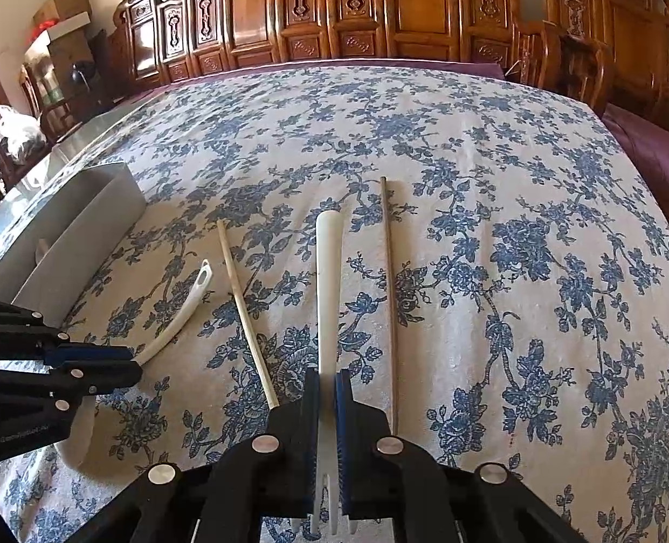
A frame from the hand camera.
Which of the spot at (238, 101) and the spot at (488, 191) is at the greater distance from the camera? The spot at (238, 101).
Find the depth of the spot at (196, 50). 49.2 inches.
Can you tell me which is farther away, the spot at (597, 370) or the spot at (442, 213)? The spot at (442, 213).
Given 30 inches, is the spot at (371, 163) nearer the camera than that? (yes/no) Yes.
